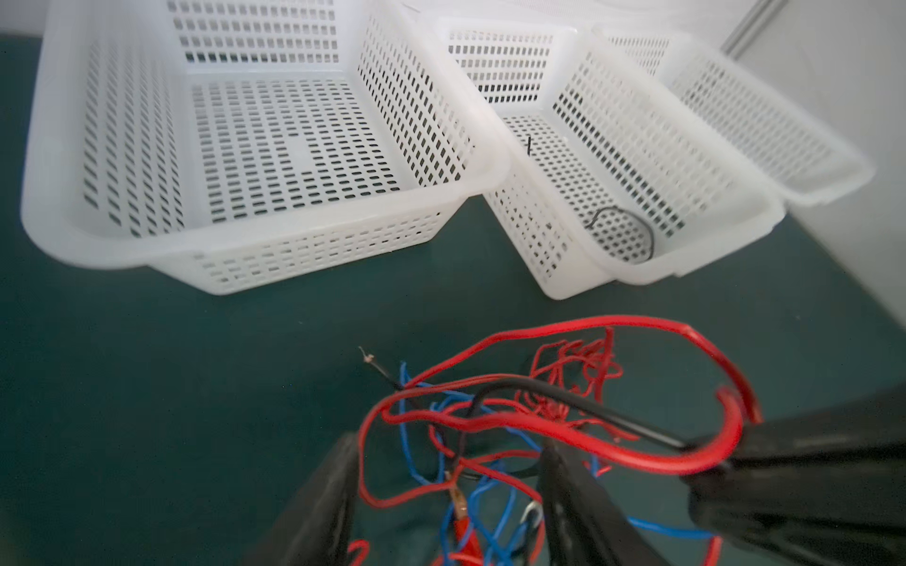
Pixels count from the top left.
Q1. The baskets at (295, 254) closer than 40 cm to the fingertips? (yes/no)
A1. yes

